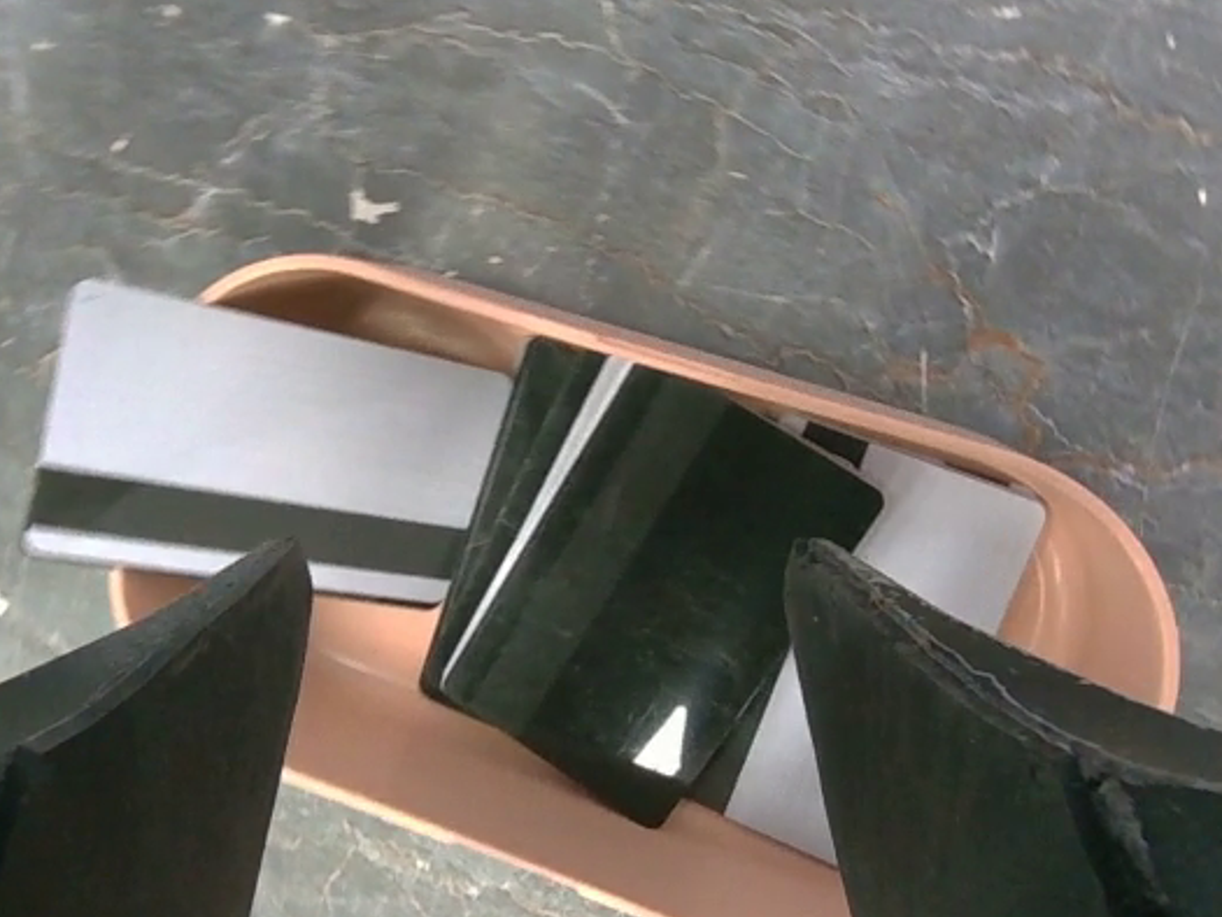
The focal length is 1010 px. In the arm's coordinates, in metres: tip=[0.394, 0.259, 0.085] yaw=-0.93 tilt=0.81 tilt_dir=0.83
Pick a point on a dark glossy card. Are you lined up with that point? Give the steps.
Dark glossy card: at (620, 643)
Where the gripper would land, going straight down: (602, 505)
Error right in the picture ≈ 0.004 m
Error up in the picture ≈ -0.028 m
Picture right, in the arm's axes = (cos(yaw), sin(yaw)) = (cos(-0.93), sin(-0.93)) = (0.598, -0.802)
Picture up, in the arm's axes = (-sin(yaw), cos(yaw)) = (0.802, 0.598)
Move = error right × picture right + error up × picture up = 0.004 × (0.598, -0.802) + (-0.028) × (0.802, 0.598) = (-0.020, -0.020) m
Goal = tip + move = (0.394, 0.259) + (-0.020, -0.020) = (0.374, 0.239) m
Distance to move = √((-0.020)² + (-0.020)²) = 0.028 m
Lined up (within 0.02 m)? 0.028 ≥ 0.02, so no
